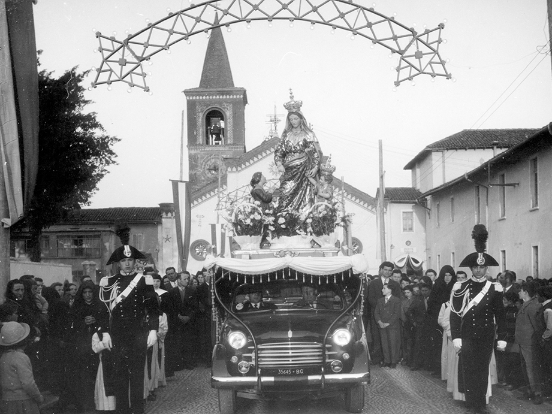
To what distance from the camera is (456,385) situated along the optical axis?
361 inches

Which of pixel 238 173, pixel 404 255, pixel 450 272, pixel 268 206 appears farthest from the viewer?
pixel 238 173

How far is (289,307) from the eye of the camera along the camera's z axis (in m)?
9.04

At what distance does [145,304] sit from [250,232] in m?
2.75

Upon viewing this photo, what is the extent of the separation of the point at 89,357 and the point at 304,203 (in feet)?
14.6

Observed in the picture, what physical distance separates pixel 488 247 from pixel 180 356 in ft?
57.5

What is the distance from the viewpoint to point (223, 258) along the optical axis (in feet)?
29.6

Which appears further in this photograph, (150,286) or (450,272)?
(450,272)

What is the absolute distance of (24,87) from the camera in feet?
30.4

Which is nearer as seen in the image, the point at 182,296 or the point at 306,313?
the point at 306,313

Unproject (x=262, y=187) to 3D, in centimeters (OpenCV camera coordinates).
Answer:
(-22, -33, 1112)

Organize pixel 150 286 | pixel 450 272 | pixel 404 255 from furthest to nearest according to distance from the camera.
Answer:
pixel 404 255, pixel 450 272, pixel 150 286

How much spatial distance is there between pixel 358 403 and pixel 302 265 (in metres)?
1.93

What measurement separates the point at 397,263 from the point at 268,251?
28254mm

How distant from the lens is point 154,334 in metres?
8.17

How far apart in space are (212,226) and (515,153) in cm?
1027

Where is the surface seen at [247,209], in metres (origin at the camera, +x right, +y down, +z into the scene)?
(-0.46, 0.04, 10.66)

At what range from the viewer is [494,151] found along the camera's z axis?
31180mm

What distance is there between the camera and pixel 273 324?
28.3 feet

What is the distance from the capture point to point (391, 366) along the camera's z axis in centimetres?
1293

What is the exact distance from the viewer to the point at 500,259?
24778 mm

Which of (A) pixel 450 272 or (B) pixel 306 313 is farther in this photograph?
(A) pixel 450 272

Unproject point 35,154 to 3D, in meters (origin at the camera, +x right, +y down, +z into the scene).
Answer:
(-3.42, -0.75, 9.48)
